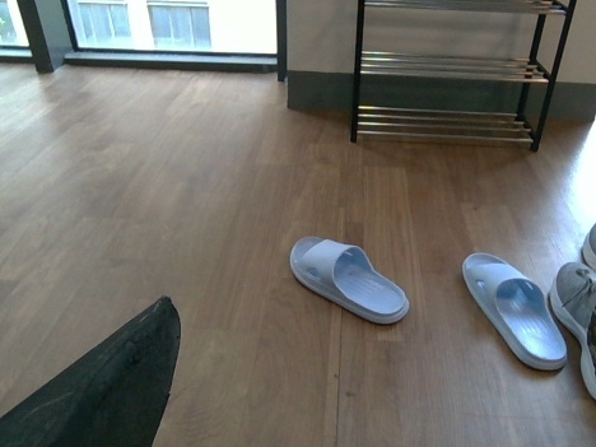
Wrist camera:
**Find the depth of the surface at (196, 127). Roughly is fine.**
1.5 m

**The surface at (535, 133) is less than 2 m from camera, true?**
Yes

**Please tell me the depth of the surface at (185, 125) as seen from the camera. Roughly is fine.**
1.5 m

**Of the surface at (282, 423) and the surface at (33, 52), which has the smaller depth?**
The surface at (282, 423)

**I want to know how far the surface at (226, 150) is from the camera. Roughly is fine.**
1.3 m

